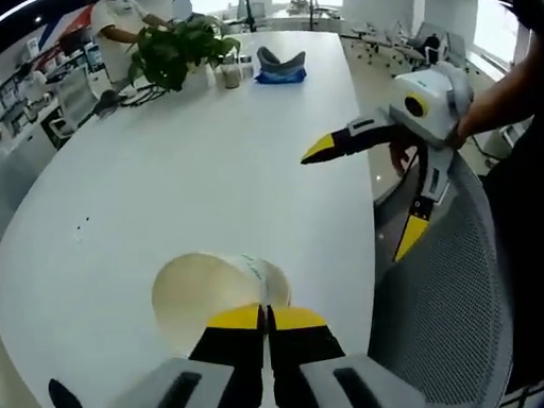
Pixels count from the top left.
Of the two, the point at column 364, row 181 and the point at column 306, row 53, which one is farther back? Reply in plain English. My answer is the point at column 306, row 53.
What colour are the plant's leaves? Green.
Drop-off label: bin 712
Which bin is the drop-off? Bin 712.
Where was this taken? It looks like a bright office or lab with desks and chairs.
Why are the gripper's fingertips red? They're yellow, not red.
